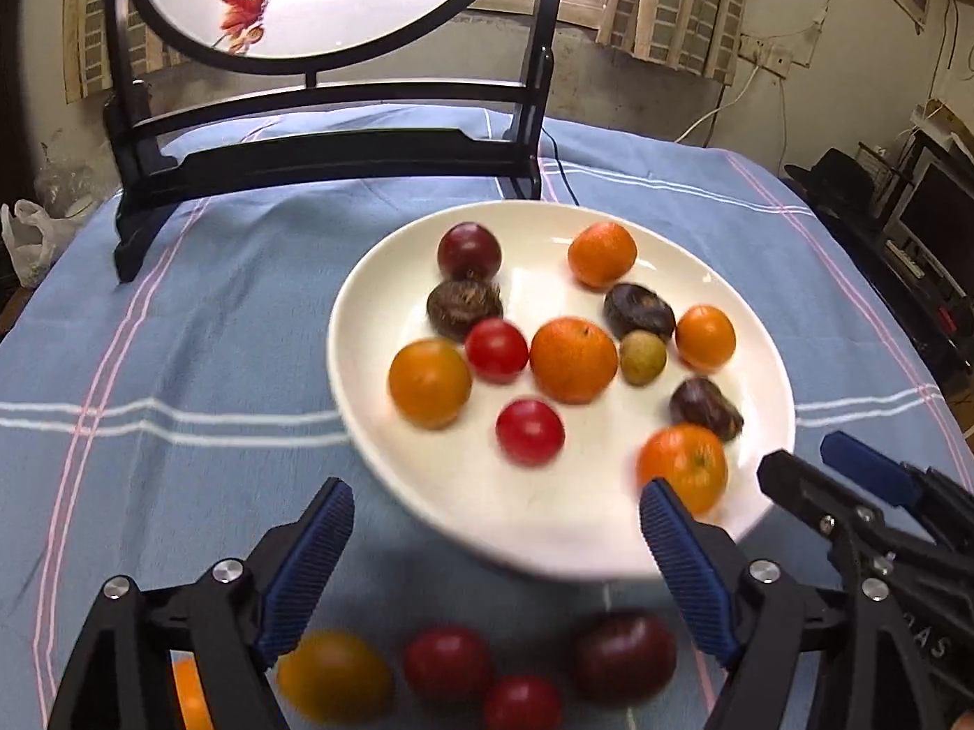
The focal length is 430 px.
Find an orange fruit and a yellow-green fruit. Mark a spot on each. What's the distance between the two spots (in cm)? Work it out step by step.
Orange fruit: pixel (572, 359), depth ≈ 19.8 cm
Yellow-green fruit: pixel (642, 352), depth ≈ 22.0 cm
Offset across the image ≈ 4.3 cm
Depth offset = 22.0 - 19.8 = 2.2 cm
Straight-line distance = √(offset across the image² + depth offset²) = √(4.3² + 2.2²) = 4.8 cm
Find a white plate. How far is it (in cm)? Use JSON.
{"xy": [561, 519], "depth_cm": 17.6}
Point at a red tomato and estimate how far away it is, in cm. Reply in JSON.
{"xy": [449, 668], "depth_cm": 11.9}
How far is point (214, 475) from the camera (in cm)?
16.9
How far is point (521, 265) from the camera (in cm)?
28.4
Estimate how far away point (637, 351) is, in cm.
22.0
